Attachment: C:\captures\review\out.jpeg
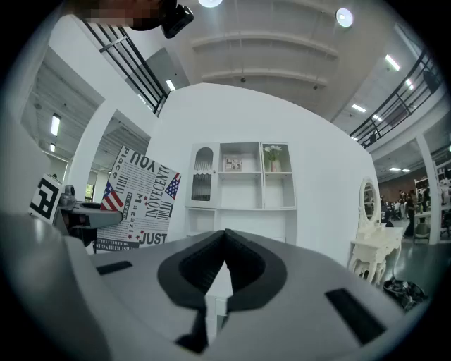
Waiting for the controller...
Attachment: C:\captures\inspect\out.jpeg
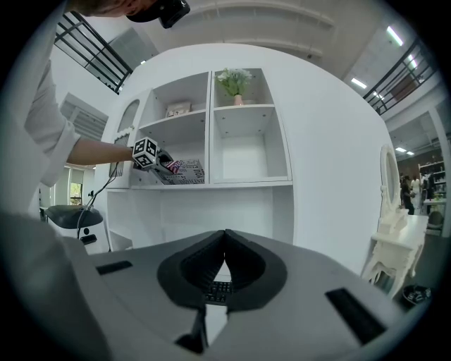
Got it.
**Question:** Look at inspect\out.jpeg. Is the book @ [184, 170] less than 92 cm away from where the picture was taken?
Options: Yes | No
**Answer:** Yes

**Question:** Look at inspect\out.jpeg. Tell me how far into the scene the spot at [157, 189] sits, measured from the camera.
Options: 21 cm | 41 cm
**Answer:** 41 cm

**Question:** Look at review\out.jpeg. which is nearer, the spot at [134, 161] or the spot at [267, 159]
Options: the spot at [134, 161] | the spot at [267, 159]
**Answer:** the spot at [134, 161]

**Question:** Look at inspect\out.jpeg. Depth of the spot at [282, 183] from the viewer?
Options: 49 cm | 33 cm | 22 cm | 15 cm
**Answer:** 33 cm

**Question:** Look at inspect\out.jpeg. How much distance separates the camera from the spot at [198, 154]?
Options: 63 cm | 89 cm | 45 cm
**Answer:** 63 cm

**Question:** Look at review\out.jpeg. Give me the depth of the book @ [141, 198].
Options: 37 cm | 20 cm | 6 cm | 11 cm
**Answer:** 20 cm

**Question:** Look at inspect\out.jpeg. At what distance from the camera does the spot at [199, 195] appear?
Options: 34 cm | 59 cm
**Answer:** 59 cm

